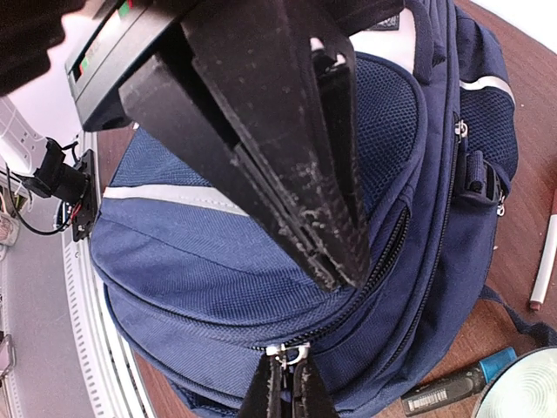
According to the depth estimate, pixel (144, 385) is 29 cm from the camera.
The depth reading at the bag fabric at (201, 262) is 12 cm.
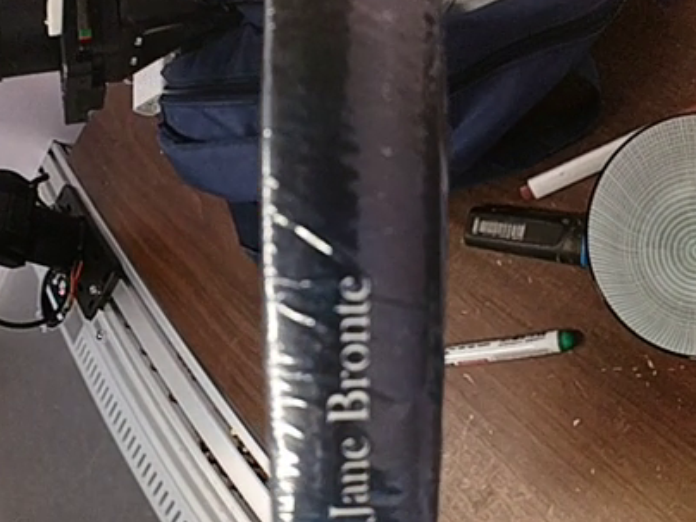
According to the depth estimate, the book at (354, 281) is 5 cm from the camera.
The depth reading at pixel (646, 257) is 25 cm.
